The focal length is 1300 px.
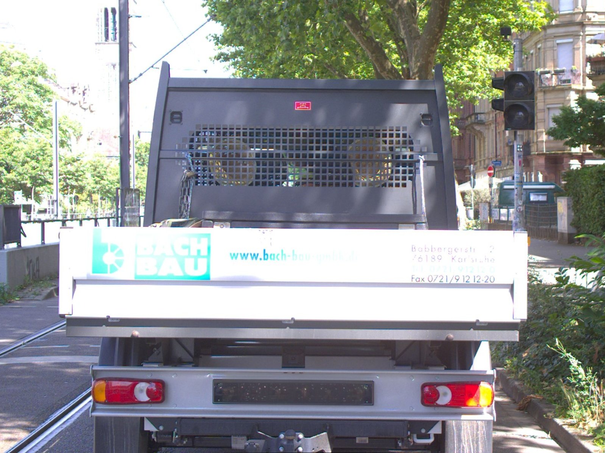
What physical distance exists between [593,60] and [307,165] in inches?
2860

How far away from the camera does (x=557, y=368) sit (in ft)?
34.3

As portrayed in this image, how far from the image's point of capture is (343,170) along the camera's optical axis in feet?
26.6

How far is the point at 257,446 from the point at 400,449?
851mm

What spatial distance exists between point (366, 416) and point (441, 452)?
3.32 feet

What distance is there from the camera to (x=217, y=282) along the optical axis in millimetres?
5699

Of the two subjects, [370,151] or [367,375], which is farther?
[370,151]

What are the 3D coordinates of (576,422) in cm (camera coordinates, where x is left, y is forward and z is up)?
(-179, 847, -128)

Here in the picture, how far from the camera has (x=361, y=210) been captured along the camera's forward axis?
321 inches

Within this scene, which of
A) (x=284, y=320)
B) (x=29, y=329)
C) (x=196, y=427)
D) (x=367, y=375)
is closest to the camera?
(x=284, y=320)

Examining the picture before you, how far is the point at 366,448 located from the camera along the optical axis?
274 inches

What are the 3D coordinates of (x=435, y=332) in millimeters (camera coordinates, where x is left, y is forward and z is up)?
(-590, 5738, -468)

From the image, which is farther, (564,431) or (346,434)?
(564,431)

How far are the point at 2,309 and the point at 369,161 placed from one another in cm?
1154

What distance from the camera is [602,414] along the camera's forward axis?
826cm

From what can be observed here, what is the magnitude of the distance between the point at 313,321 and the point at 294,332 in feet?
0.34

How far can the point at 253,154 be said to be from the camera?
8162mm

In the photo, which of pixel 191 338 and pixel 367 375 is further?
pixel 367 375

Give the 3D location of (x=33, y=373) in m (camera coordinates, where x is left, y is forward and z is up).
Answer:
(2.37, 11.48, -1.29)

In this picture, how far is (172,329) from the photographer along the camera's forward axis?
5902 millimetres

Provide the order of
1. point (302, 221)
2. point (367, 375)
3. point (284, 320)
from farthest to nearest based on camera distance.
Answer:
point (302, 221) > point (367, 375) > point (284, 320)

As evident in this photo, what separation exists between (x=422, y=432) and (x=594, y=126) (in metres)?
36.4

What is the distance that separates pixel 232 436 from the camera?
6.11 m
